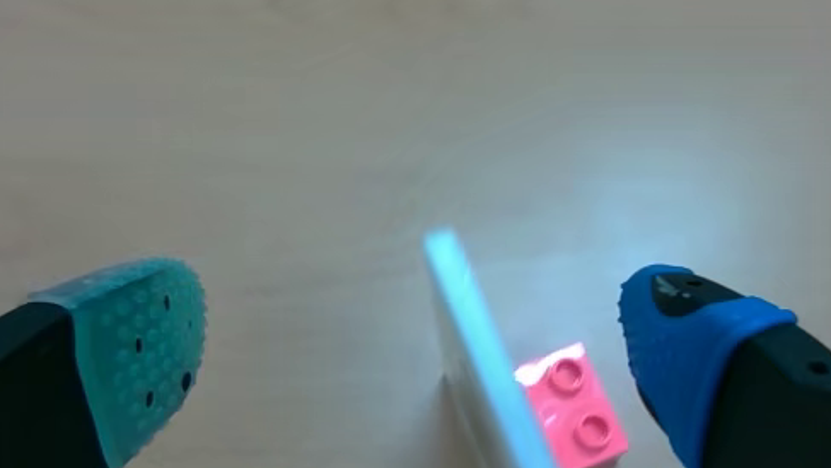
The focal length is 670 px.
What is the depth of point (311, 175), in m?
0.245
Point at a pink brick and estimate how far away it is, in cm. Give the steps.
Location: (579, 414)
Endpoints: (547, 356), (598, 464)
Apparent size = √((598 - 547)² + (464 - 356)²) = 119 px
Physical size ≈ 3.5 cm
Distance from the camera = focal length · physical size / apparent size = 670 · 3.5 / 119 = 19.7 cm
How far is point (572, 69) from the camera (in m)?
0.267
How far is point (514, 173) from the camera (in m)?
0.247
